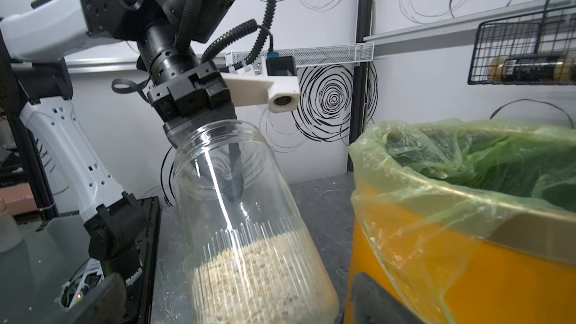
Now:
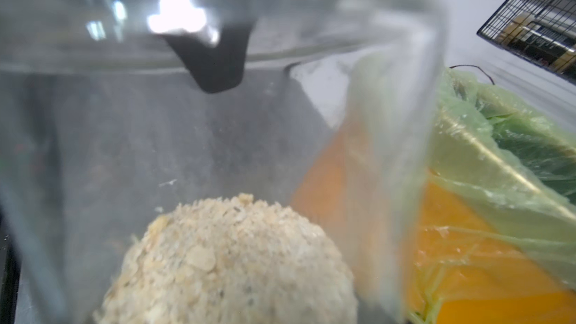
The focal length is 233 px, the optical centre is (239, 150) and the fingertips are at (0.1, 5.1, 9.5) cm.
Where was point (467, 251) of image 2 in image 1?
[418, 241]
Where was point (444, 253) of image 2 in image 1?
[408, 250]
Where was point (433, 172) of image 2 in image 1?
[367, 194]
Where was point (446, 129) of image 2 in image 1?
[373, 166]
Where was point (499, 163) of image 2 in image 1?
[397, 174]
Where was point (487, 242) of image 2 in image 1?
[425, 229]
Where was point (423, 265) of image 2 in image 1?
[404, 267]
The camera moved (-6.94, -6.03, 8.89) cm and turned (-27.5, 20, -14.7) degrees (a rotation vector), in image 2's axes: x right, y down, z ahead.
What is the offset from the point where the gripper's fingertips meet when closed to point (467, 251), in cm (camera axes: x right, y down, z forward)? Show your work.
Match in image 1: (418, 241)
Lens distortion: small
Without the rotation = (418, 241) rotated by (27.5, -20, 14.7) degrees = (295, 144)
Disparity in x = 295 − 467 = -172 px
Pixels from centre = 295 − 239 = 56 px
Depth = (focal length × move right − pixels from centre × move ahead) ÷ disparity = (233 × (-6.94) − 56 × 8.89) ÷ (-172) = (-1617.02 − 497.84) ÷ (-172) = -2114.86 ÷ (-172) = 12.3 cm
Right of the camera ≈ 12.1 cm
Down from the camera ≈ 4.9 cm
From the fingertips = (right, down, depth) − fingertips = (12.1, 4.9, 12.3) − (0.1, 5.1, 9.5) = (12.0, -0.2, 2.8) cm
Between the fingers? no
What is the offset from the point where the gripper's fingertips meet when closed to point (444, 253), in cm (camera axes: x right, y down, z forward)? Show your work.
Match in image 1: (408, 250)
Lens distortion: small
Without the rotation = (408, 250) rotated by (27.5, -20, 14.7) degrees = (286, 149)
Disparity in x = 286 − 444 = -158 px
Pixels from centre = 286 − 239 = 47 px
Depth = (focal length × move right − pixels from centre × move ahead) ÷ disparity = (233 × (-6.94) − 47 × 8.89) ÷ (-158) = (-1617.02 − 417.83) ÷ (-158) = -2034.85 ÷ (-158) = 12.9 cm
Right of the camera ≈ 11.4 cm
Down from the camera ≈ 5.3 cm
From the fingertips = (right, down, depth) − fingertips = (11.4, 5.3, 12.9) − (0.1, 5.1, 9.5) = (11.3, 0.2, 3.4) cm
Between the fingers? no
